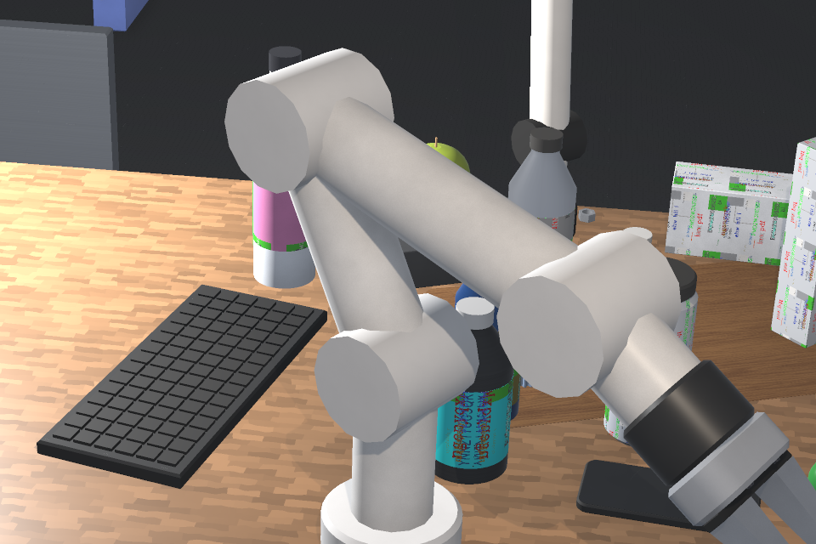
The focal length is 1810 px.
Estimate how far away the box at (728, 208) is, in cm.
186.9
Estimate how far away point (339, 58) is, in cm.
127.6
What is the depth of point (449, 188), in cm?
118.5
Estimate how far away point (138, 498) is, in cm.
142.2
